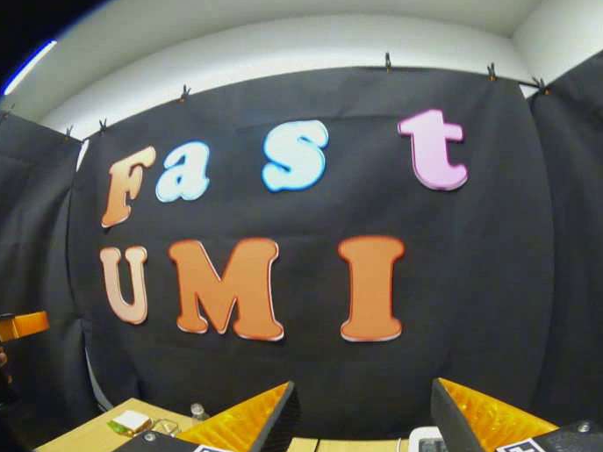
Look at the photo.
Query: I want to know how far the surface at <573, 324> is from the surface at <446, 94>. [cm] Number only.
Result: 71.6
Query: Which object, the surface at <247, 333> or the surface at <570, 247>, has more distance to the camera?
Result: surface at <247, 333>
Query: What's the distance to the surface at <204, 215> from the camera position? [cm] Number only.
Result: 65.5
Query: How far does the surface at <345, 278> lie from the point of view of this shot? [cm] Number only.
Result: 56.0
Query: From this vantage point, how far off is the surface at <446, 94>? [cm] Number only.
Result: 52.7
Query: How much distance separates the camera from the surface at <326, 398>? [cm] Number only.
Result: 59.7
